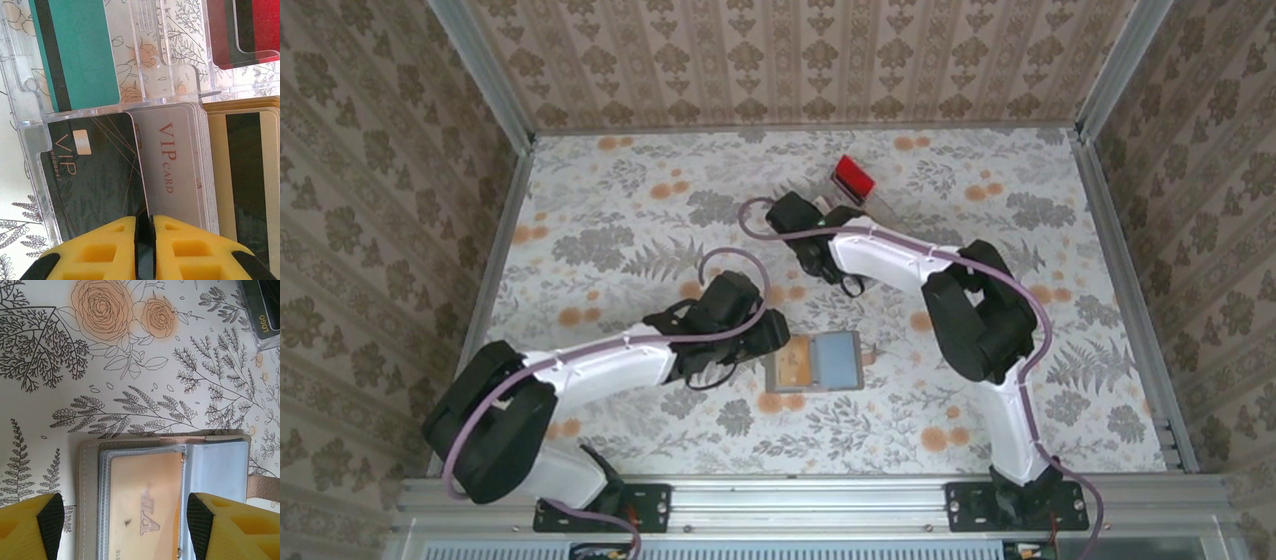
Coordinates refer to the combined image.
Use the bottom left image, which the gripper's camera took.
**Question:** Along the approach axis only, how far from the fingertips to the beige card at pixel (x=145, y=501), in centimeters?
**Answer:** Roughly 3.7 cm.

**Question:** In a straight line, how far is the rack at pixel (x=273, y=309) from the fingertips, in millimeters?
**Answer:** Approximately 207 mm.

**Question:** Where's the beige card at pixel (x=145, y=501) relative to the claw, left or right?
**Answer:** It's right for the beige card at pixel (x=145, y=501).

